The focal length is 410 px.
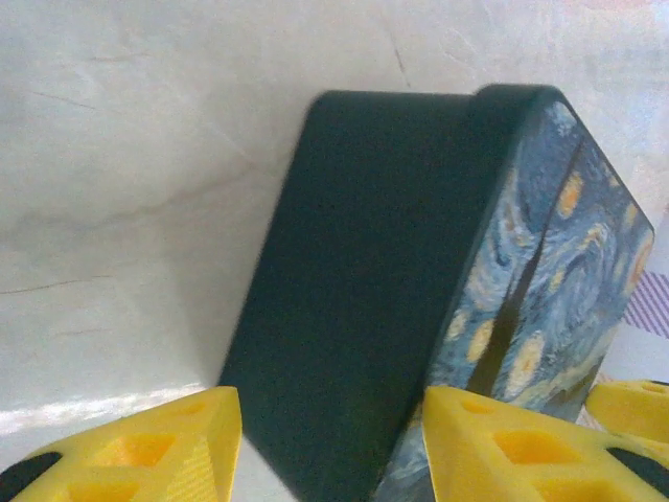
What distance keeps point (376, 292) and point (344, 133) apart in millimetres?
50

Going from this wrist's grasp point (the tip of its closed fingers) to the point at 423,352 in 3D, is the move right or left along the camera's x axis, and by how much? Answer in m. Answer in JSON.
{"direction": "right", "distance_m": 0.021}

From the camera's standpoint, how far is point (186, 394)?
139 millimetres

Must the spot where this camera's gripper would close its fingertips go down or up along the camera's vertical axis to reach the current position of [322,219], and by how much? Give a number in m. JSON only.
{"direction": "up", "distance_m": 0.045}

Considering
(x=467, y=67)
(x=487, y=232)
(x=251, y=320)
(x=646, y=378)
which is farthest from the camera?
(x=646, y=378)

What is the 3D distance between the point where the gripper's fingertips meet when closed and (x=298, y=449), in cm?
3.1

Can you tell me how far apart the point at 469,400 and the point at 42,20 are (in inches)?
4.69

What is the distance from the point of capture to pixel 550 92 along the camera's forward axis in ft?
0.30

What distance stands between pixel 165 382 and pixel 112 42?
99 millimetres

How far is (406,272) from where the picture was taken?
102 mm

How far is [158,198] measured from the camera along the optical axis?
11.4 cm

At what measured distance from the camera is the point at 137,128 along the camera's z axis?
0.345 ft

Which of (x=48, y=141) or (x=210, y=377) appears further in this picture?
(x=210, y=377)

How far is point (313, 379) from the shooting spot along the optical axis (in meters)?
0.12

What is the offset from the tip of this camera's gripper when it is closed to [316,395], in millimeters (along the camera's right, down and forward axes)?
(-4, 5, 21)

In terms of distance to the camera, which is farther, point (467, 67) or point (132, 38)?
point (467, 67)

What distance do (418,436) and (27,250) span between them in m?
0.10

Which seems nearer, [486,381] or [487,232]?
[487,232]

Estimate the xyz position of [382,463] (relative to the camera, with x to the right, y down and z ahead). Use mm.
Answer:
(13, 50, 97)

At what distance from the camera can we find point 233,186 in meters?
0.13

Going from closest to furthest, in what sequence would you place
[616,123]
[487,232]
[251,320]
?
1. [487,232]
2. [251,320]
3. [616,123]

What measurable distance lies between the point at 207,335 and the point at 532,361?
0.357ft

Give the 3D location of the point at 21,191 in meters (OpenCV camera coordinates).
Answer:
(-0.071, -0.014, 0.093)

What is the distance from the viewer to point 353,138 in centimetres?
12.1

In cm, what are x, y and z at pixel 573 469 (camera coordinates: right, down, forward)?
(3.5, 3.1, 5.8)

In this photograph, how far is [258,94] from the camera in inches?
4.88

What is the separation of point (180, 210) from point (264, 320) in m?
0.04
